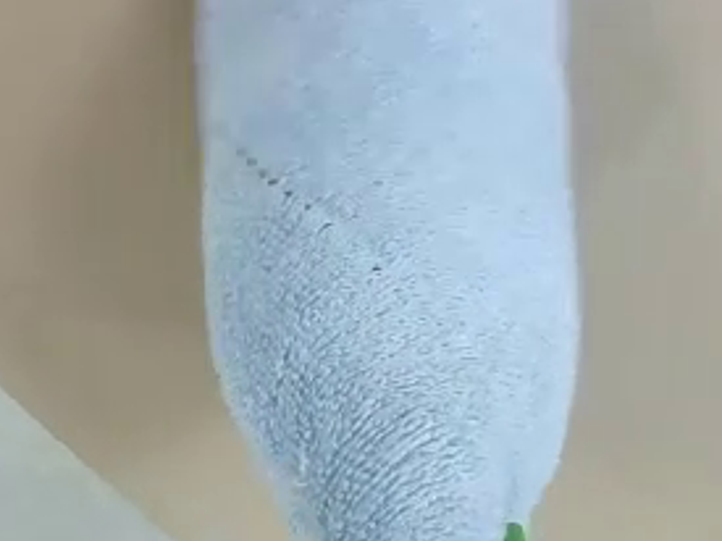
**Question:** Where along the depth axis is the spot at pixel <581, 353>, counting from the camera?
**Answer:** Approximately 31.4 centimeters

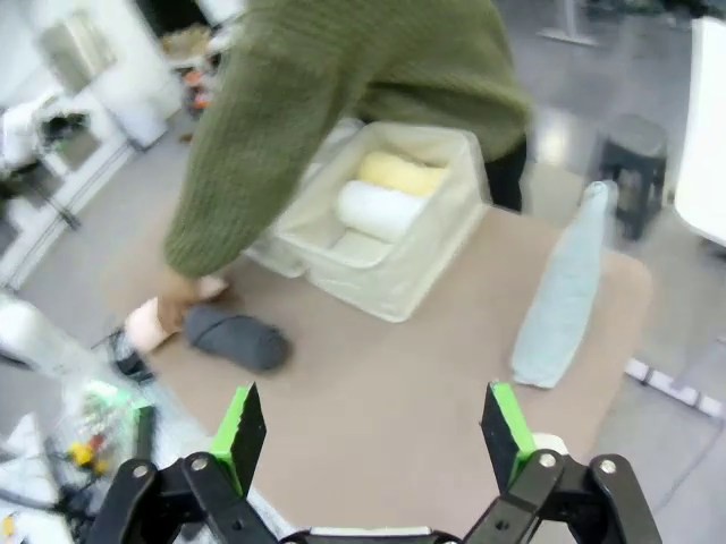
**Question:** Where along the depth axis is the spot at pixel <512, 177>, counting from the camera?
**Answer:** Approximately 79.8 centimeters

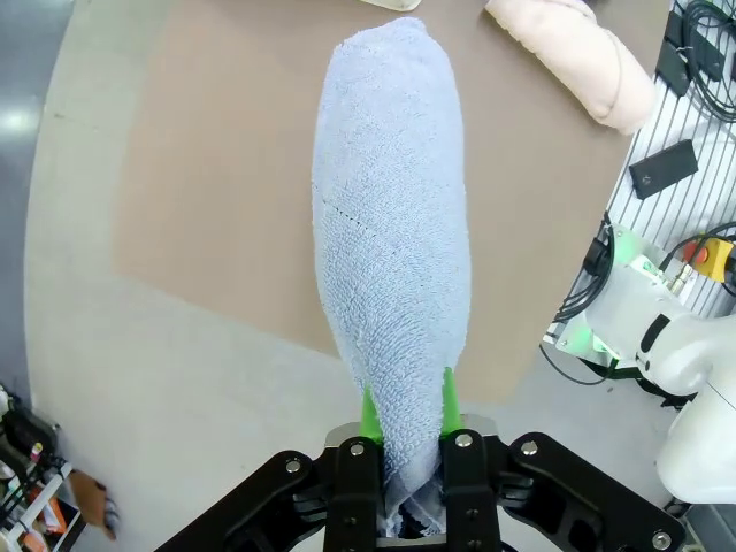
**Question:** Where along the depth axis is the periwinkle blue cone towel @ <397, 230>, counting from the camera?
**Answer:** Approximately 13.7 centimeters

